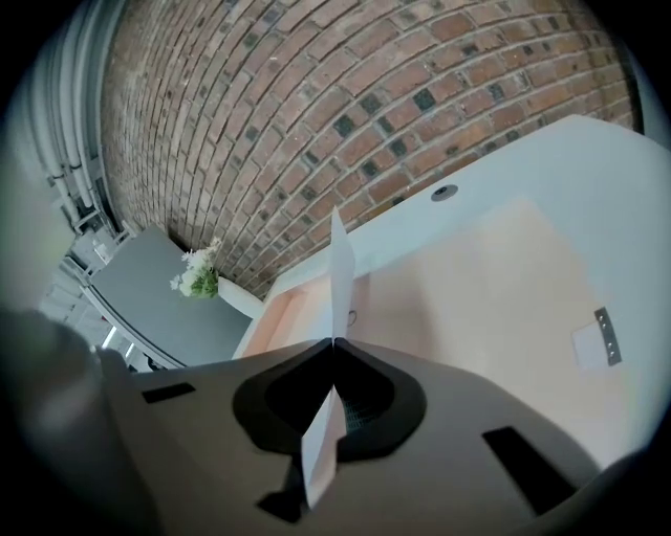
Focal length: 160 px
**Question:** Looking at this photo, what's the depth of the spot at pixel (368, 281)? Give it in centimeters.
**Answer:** 26.9

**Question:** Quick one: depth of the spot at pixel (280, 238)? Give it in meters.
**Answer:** 0.582

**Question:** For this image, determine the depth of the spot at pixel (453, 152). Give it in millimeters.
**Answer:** 275

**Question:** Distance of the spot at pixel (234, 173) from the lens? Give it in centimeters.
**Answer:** 42.5

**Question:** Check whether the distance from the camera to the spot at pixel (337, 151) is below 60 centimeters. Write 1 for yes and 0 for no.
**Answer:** 1

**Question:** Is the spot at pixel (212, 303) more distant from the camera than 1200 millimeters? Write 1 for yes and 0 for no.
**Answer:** 0

